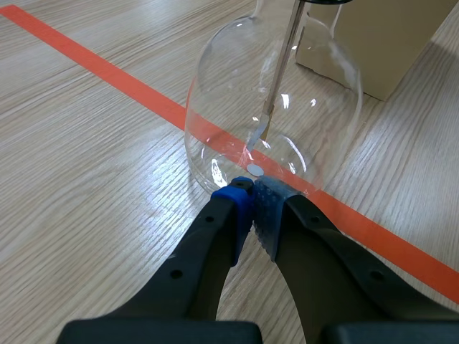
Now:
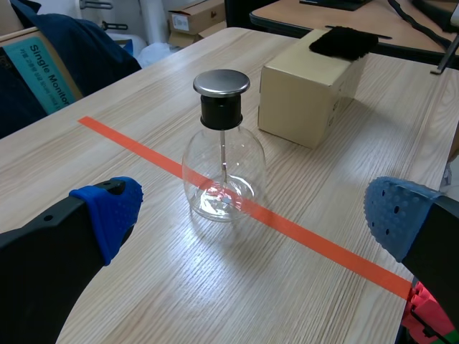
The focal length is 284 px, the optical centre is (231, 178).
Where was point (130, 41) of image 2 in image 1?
out of view
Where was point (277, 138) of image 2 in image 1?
[327, 78]
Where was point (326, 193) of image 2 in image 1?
[416, 174]
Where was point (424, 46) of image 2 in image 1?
out of view
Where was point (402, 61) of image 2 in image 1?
out of view
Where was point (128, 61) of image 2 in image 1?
out of view
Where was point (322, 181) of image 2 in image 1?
[406, 153]
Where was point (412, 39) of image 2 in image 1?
out of view
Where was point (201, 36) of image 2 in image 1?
out of view
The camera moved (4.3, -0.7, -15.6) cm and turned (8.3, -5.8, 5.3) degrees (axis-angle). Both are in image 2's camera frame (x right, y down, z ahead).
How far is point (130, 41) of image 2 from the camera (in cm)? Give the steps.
Match in image 1: out of view, so can't triangulate
Depth: about 208.4 cm
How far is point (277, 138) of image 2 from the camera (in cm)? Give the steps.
Match in image 1: (327, 78)
Lens distortion: small
Without the rotation = (327, 78) rotated by (-8.3, 5.8, -5.3) degrees = (348, 110)
Parallax in x = 348 - 277 = 71 px
Pixels from centre = 348 - 231 = 117 px
Depth = (focal length * move right - pixels from centre * move ahead) / parallax = (284 * 4.3 - 117 * (-15.6)) / 71 = (1221.2 - (-1825.2)) / 71 = 3046.4 / 71 = 42.9 cm
